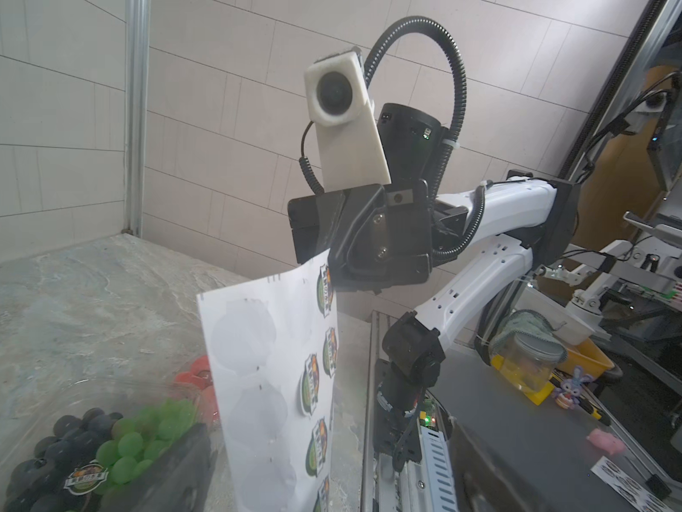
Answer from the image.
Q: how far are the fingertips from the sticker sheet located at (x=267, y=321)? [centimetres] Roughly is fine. 4 cm
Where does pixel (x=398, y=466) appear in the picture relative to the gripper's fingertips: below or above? below
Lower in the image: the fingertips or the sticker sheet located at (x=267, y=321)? the fingertips
